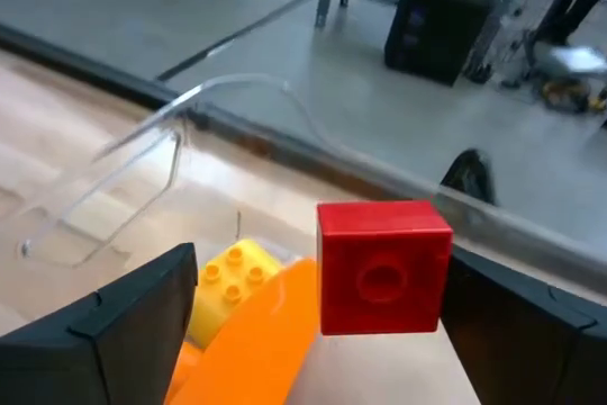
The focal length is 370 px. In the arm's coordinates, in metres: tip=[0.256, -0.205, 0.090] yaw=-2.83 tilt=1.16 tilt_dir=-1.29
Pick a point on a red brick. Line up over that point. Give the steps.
Red brick: pixel (383, 268)
Spot straight below the gripper: (320, 260)
Error right in the picture ≈ 0.012 m
Error up in the picture ≈ -0.015 m
Picture right, in the arm's axes = (cos(yaw), sin(yaw)) = (cos(-2.83), sin(-2.83)) = (-0.952, -0.307)
Picture up, in the arm's axes = (-sin(yaw), cos(yaw)) = (0.307, -0.952)
Move = error right · picture right + error up · picture up = 0.012 · (-0.952, -0.307) + (-0.015) · (0.307, -0.952) = (-0.016, 0.011) m
Target = tip + move = (0.256, -0.205) + (-0.016, 0.011) = (0.240, -0.194) m
Distance to move = √((-0.016)² + 0.011²) = 0.019 m
Lined up already (within 0.02 m)? 0.019 < 0.02, so yes
